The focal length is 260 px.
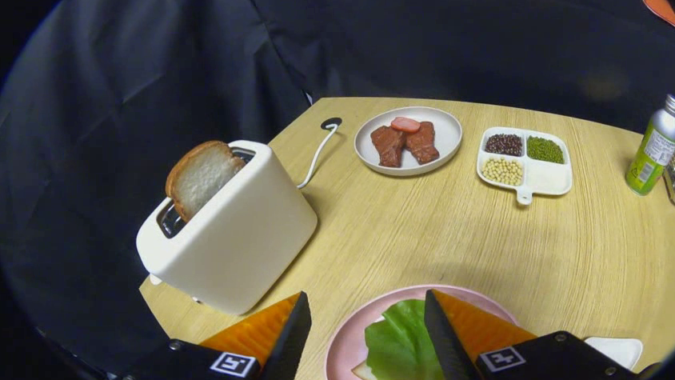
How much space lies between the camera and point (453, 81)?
0.60 meters

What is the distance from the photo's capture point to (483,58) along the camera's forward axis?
0.48m

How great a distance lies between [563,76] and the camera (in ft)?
1.19

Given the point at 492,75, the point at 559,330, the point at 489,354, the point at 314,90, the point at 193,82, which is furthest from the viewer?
the point at 314,90

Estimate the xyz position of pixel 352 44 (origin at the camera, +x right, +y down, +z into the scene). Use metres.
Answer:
(0.034, -0.539, 0.728)

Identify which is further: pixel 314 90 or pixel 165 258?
pixel 314 90

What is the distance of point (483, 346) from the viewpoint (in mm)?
71

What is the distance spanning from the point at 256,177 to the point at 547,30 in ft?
2.09

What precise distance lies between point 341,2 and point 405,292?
2.770 ft

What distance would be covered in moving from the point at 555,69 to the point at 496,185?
0.39 m

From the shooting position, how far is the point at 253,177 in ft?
0.92

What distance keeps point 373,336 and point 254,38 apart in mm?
1076

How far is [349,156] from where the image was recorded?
518 mm

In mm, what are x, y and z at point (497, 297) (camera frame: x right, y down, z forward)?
(176, 140, 232)

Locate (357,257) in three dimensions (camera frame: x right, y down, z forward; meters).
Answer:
(0.026, 0.105, 0.346)

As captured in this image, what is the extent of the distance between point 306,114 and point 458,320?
0.75 m

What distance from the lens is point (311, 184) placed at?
498 mm

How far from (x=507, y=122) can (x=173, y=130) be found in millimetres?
988

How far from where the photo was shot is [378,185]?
43.2 cm

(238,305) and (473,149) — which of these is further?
(473,149)

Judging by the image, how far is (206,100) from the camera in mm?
842

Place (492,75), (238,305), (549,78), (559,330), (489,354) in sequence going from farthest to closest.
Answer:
(492,75) > (549,78) > (238,305) > (559,330) > (489,354)

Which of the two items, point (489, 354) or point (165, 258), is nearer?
point (489, 354)
